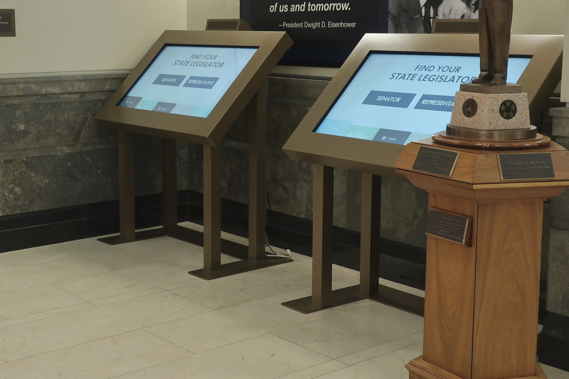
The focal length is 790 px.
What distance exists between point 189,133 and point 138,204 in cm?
149

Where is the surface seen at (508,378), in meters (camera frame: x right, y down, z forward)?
(0.79, 0.67, 2.86)

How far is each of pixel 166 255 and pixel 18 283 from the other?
1013mm

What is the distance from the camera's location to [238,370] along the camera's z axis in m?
3.47

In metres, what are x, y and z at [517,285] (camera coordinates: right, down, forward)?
(0.81, 0.33, 2.82)

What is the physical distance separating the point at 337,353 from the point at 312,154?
988 mm

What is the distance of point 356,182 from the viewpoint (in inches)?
193

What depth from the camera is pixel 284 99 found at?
17.3 feet

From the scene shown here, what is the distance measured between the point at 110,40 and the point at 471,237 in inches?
147

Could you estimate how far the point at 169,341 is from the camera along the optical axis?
3.79m

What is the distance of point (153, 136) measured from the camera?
18.0 ft

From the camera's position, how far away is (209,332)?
3.90 meters

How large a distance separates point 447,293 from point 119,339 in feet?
5.57

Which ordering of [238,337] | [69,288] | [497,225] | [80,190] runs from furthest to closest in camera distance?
[80,190] → [69,288] → [238,337] → [497,225]

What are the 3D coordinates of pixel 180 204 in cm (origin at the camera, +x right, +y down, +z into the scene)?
(-82, 12, 625)

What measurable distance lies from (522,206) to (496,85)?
1.42 ft

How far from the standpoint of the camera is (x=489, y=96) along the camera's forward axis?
2744 mm

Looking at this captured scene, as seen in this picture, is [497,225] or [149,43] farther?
[149,43]

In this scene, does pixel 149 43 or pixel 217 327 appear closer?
pixel 217 327

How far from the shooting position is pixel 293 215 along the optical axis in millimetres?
5404

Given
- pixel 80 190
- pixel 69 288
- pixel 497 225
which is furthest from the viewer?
pixel 80 190

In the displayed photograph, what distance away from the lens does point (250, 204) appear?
4.93 metres

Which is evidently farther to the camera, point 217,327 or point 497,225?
point 217,327
